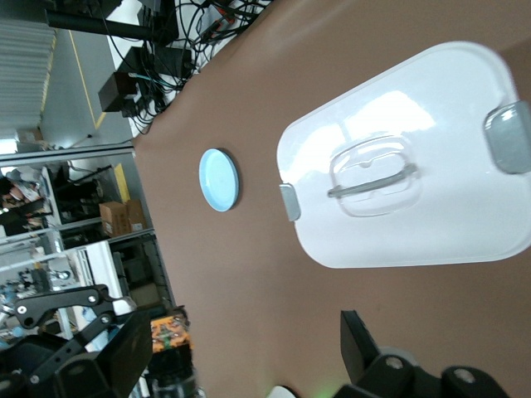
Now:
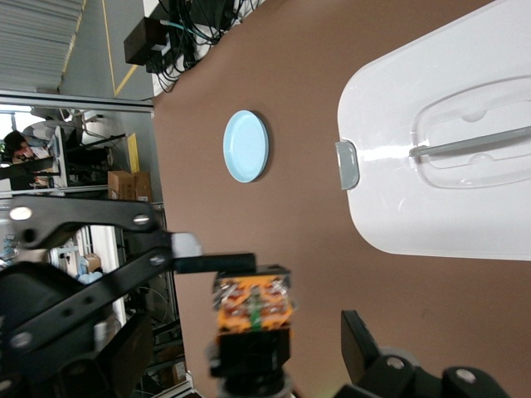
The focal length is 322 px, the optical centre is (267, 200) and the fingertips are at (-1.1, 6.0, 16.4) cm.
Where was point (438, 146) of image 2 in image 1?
[346, 189]
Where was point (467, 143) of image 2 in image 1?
[363, 187]
